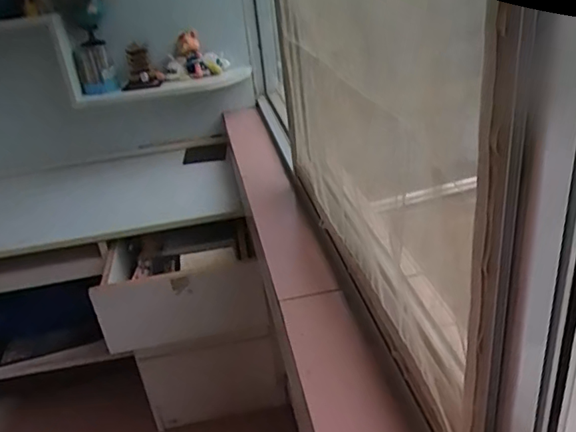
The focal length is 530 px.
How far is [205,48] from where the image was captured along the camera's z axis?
60.26 inches

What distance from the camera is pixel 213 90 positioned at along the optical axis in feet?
5.244

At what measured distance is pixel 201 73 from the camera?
5.047 feet

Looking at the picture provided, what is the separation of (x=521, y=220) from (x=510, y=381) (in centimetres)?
13.5

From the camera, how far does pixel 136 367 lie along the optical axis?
1.596 meters

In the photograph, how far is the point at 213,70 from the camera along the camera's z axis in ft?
5.112

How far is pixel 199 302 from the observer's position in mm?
1404

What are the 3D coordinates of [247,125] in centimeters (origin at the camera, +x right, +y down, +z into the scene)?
(-11.7, -25.8, 151.9)

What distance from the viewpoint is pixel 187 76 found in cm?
154.3

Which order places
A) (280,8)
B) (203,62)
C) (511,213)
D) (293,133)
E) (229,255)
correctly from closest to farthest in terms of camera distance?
(511,213), (280,8), (293,133), (229,255), (203,62)

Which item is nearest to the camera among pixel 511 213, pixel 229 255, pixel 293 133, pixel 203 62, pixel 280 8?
pixel 511 213

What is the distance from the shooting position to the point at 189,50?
59.06 inches

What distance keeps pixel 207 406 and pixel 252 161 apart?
0.891m

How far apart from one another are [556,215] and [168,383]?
60.30 inches

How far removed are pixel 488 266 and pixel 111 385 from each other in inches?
61.07

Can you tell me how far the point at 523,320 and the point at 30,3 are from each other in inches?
53.67

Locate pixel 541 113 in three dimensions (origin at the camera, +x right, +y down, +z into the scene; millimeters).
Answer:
(143, -57, 298)

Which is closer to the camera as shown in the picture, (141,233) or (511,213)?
(511,213)

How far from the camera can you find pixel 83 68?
4.668 feet

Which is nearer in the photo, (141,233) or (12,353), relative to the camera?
(141,233)

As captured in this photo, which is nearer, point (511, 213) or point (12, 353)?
point (511, 213)

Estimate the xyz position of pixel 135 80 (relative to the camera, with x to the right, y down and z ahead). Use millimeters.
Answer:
(-432, -383, 1501)

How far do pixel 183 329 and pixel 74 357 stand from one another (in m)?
0.420
